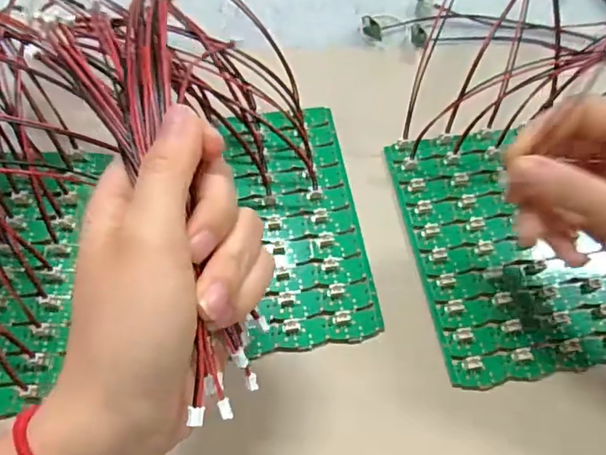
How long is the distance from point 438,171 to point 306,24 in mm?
166

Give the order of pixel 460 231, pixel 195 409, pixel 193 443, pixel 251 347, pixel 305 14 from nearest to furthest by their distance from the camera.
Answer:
pixel 195 409
pixel 193 443
pixel 251 347
pixel 460 231
pixel 305 14

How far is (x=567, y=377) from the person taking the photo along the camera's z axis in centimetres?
32.1

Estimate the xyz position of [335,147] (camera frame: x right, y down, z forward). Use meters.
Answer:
(0.023, -0.055, 0.368)

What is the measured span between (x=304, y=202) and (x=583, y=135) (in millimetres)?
164

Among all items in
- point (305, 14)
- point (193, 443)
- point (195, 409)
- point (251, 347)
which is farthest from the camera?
point (305, 14)

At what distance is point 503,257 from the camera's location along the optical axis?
0.333 m

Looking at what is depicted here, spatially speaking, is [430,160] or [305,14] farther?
[305,14]

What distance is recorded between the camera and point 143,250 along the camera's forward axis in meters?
0.180

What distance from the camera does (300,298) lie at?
0.318 meters

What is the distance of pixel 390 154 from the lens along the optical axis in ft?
1.207

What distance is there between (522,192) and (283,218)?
0.474 ft

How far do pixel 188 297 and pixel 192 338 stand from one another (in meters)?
0.016

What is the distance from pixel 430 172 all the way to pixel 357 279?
0.319ft

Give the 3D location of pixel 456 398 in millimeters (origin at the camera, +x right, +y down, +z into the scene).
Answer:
(92, 102, 317)

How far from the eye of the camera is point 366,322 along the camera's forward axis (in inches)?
12.37

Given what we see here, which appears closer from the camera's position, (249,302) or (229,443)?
(249,302)

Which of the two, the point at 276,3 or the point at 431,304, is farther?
the point at 276,3

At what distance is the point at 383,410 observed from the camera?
0.307 metres

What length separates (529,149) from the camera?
262 millimetres

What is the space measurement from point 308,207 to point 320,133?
0.059 metres

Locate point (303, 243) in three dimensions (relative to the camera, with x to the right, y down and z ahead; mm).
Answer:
(0, 10, 334)

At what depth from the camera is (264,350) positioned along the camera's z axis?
11.98 inches
